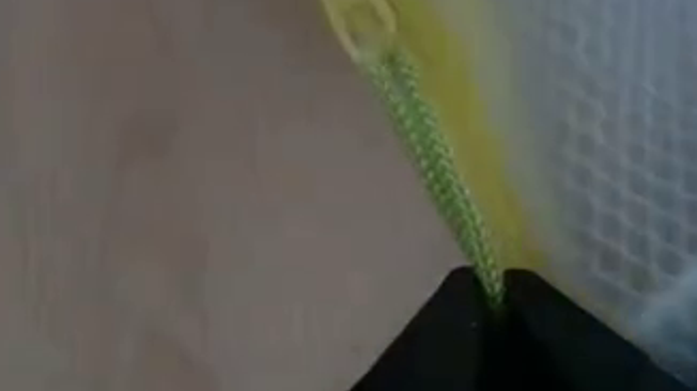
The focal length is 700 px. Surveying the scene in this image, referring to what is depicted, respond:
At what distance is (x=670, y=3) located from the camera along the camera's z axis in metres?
0.123

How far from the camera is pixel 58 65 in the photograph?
0.577ft

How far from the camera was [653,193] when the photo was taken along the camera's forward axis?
11.6cm

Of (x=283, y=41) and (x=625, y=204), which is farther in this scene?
(x=283, y=41)

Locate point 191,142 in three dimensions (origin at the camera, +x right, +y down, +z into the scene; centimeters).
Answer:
(-3.4, -1.2, 15.8)

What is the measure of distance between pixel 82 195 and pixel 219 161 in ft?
0.112

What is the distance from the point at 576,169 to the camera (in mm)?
123

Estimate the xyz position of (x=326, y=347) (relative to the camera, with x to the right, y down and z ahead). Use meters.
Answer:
(-0.004, 0.029, 0.136)

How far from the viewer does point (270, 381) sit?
138 mm

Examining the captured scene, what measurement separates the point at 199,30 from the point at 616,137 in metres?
0.098

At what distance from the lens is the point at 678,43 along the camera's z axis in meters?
0.121

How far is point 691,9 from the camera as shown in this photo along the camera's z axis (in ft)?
0.398

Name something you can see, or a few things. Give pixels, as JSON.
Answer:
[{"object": "green cord", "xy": [441, 163]}]

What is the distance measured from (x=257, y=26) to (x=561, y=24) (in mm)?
69

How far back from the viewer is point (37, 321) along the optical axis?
0.159 m

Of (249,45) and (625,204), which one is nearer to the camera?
(625,204)

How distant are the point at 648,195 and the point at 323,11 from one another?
80mm
